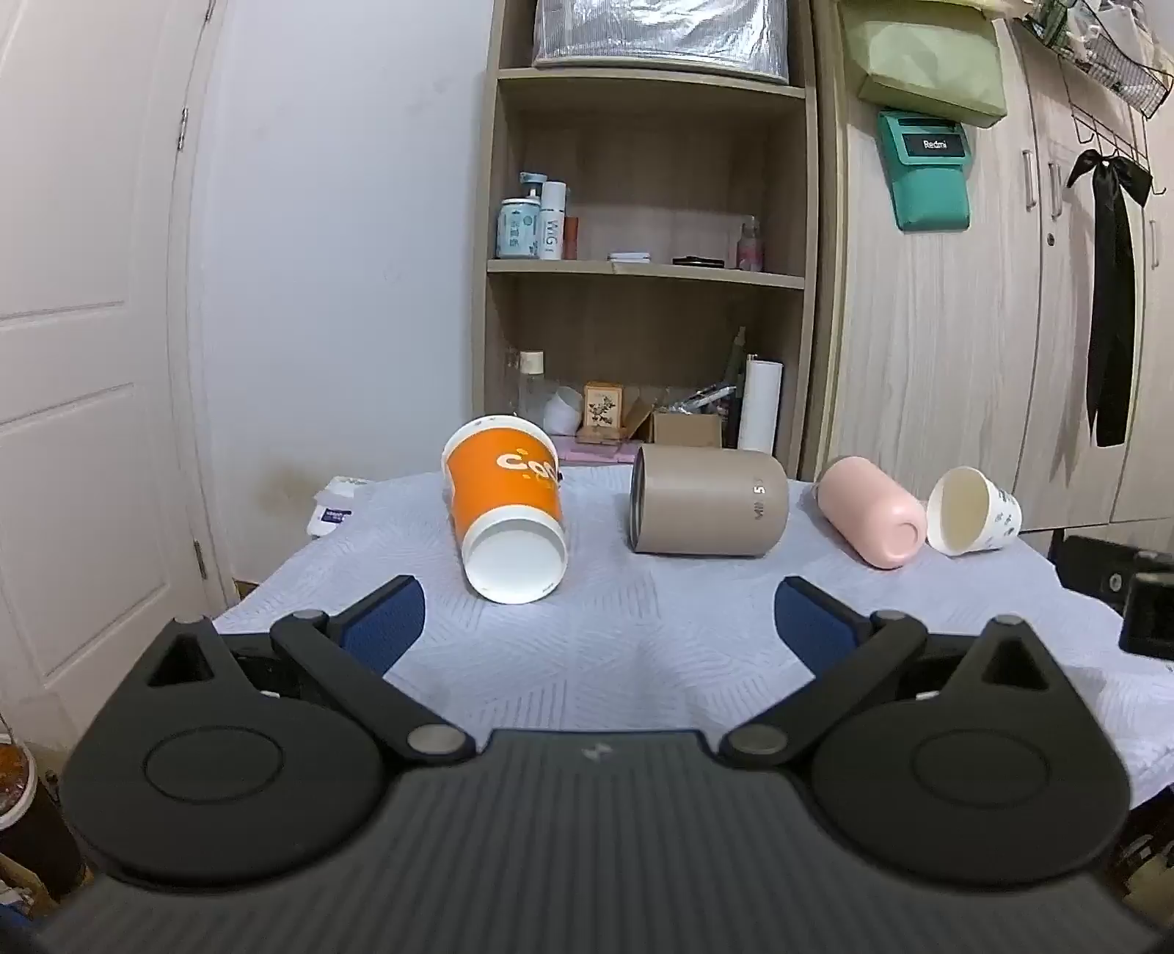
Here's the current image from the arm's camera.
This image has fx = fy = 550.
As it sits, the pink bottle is 5 cm tall.
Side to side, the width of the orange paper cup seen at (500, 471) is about 7 cm.
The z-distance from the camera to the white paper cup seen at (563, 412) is 98 cm.
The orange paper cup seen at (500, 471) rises 7 cm from the work surface.
